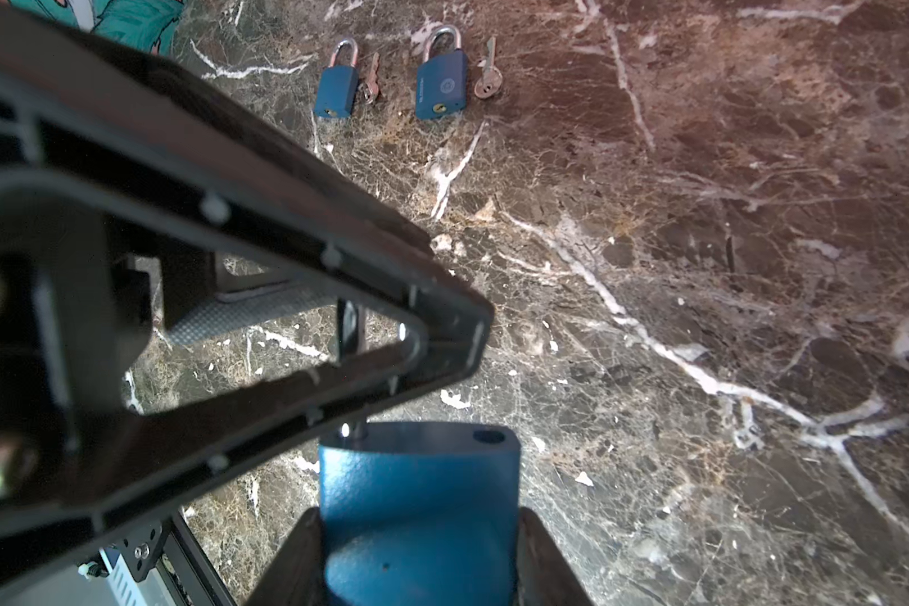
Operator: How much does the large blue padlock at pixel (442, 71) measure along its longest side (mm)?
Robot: Roughly 69 mm
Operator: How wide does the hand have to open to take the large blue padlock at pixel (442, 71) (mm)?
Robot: Roughly 36 mm
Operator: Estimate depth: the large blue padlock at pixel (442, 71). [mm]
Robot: Roughly 268 mm
